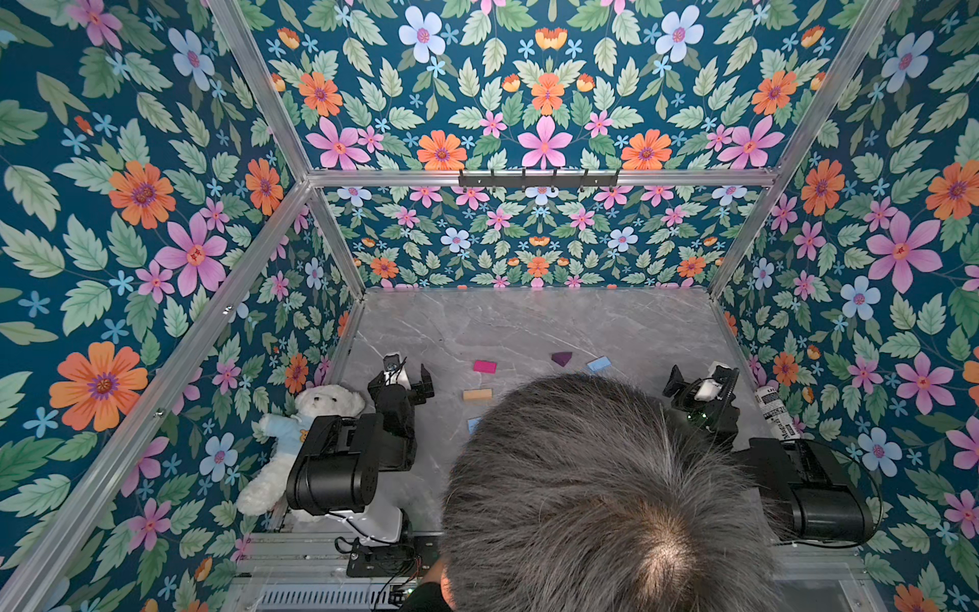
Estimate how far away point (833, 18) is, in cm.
71.4
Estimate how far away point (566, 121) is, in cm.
85.5
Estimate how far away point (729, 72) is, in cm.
78.3
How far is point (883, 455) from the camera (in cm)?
70.5
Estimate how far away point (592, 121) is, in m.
0.857
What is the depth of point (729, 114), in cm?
84.5
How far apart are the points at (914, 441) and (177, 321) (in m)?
1.278
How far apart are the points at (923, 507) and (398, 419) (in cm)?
94.1
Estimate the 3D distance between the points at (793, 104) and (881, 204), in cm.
30.4
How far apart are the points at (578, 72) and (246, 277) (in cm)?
78.9
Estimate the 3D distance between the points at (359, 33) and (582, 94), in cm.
46.0
